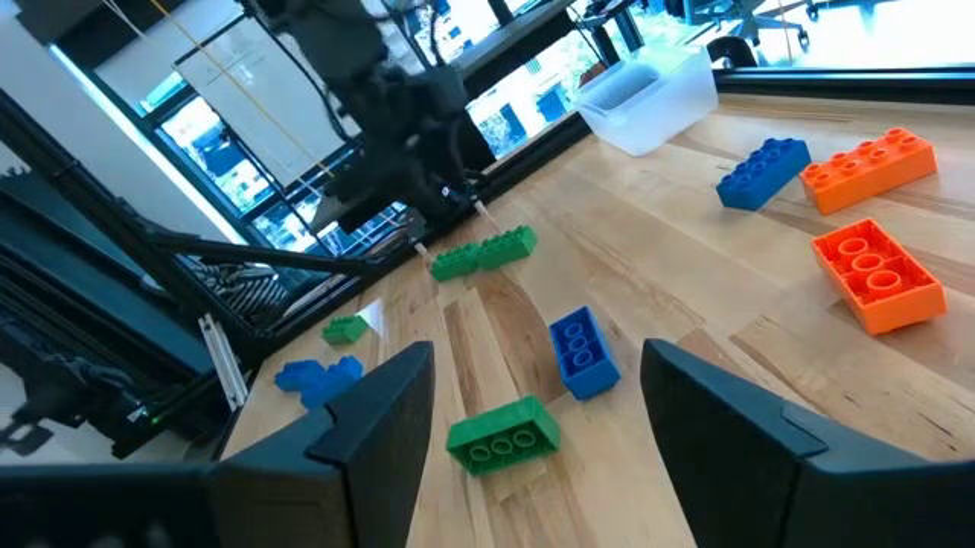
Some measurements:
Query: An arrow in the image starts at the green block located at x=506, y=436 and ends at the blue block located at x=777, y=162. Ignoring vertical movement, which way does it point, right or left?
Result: right
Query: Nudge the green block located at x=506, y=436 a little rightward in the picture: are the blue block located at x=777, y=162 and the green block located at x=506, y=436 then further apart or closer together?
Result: closer together
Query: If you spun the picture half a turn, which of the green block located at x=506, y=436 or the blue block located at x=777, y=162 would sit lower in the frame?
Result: the blue block
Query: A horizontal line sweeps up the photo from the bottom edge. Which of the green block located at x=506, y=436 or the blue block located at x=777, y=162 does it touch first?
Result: the green block
